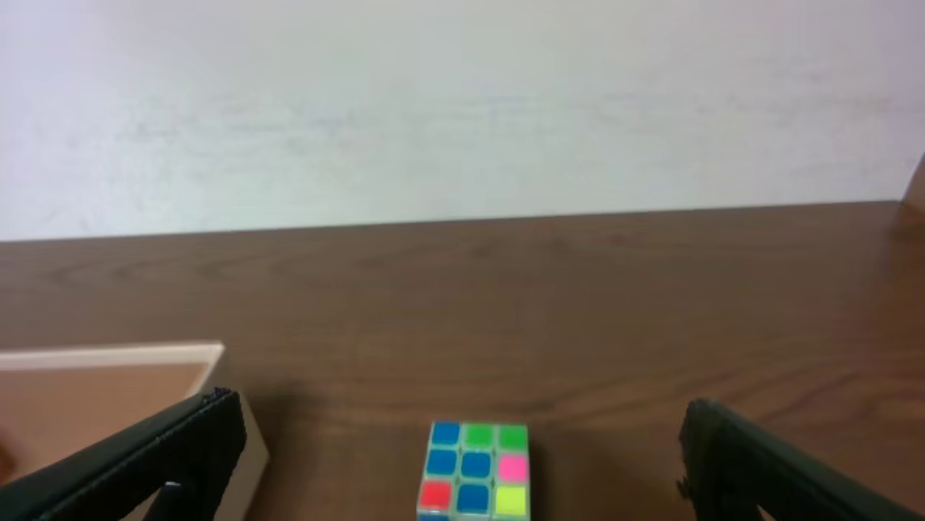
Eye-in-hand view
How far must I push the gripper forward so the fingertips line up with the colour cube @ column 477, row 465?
Roughly 4.3 inches.
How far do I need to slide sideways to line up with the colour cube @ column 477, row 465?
That's 0.4 inches to the right.
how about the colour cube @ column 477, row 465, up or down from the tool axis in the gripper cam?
That's a move down.
